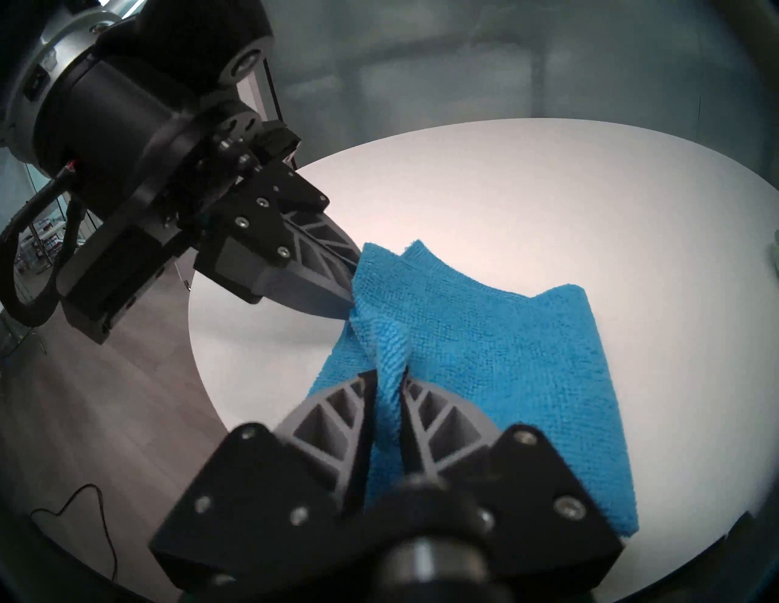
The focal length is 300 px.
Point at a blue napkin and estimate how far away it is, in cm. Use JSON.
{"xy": [525, 359], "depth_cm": 12.8}
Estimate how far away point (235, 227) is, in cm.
10.1
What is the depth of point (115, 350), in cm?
140.2
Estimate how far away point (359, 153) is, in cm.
59.6
